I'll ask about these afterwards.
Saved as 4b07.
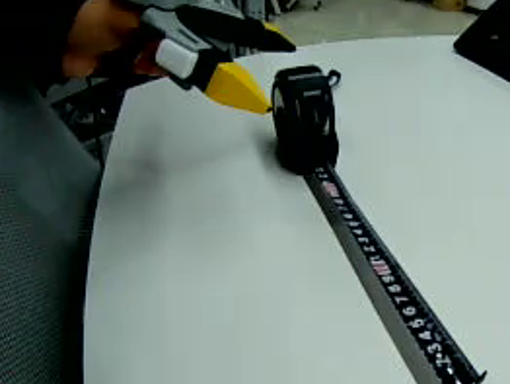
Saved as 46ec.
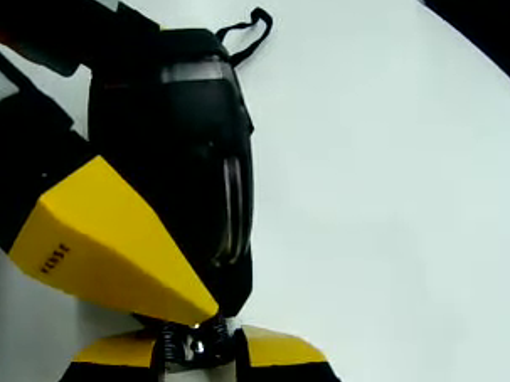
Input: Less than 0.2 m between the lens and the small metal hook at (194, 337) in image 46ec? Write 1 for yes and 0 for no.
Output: 1
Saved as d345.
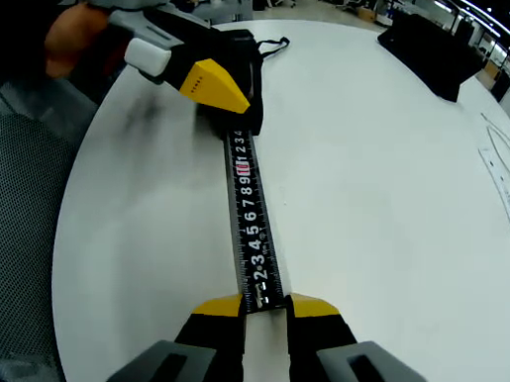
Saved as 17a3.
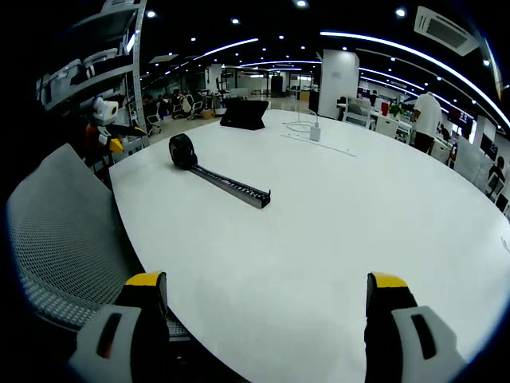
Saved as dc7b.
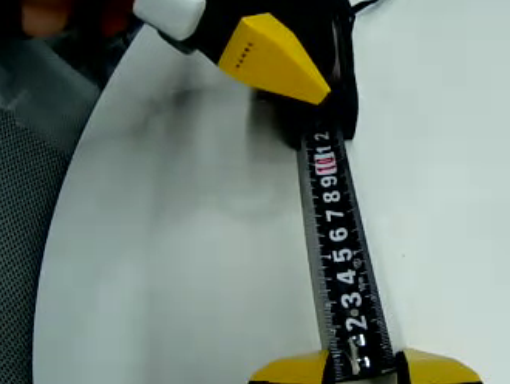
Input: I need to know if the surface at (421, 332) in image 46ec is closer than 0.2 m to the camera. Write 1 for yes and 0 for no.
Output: 1
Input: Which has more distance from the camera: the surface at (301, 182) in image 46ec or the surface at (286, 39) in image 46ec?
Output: The farther one is the surface at (286, 39) in image 46ec.
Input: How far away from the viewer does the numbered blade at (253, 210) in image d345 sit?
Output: Maybe 0.139 m.
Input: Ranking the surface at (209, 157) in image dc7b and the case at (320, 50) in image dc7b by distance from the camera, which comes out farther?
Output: The surface at (209, 157) in image dc7b is further.
